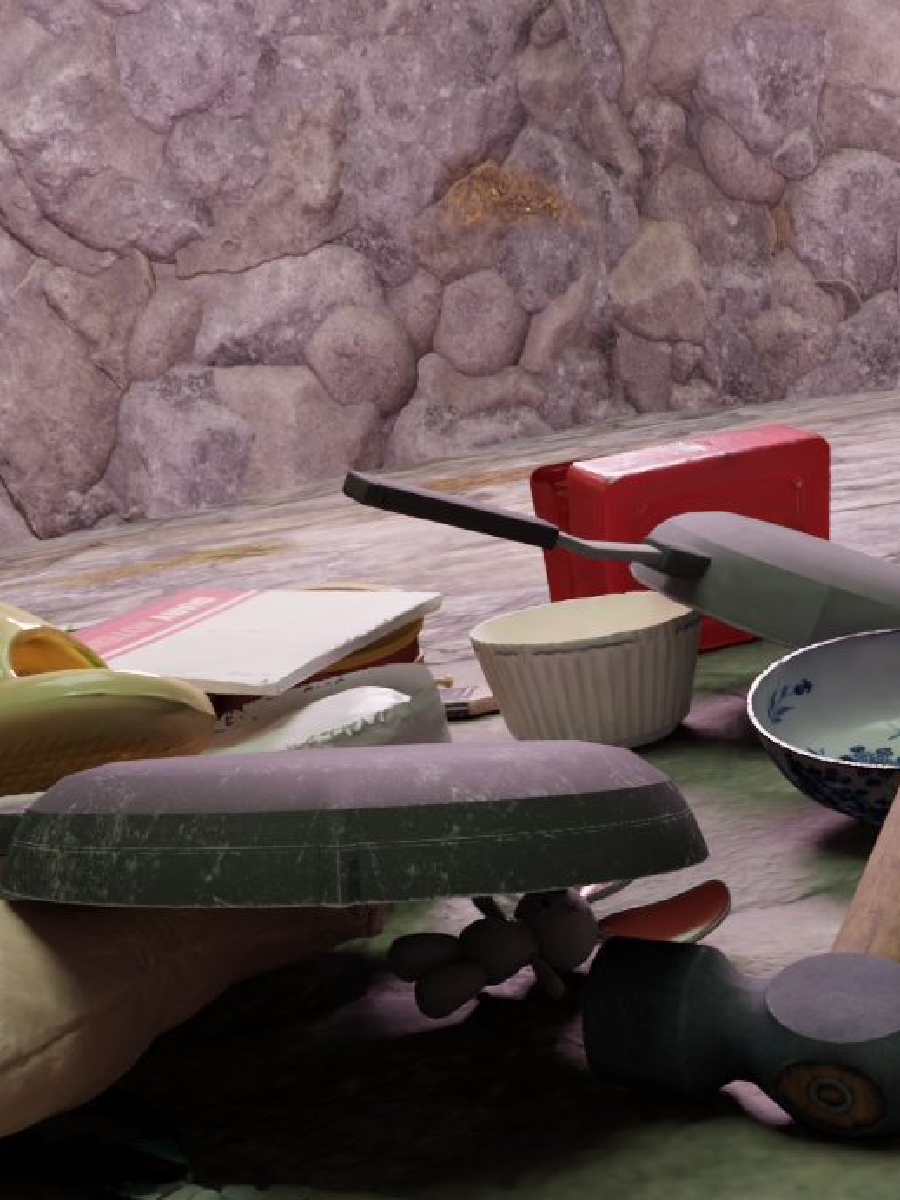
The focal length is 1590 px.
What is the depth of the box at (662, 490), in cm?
97.6
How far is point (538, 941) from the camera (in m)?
0.506
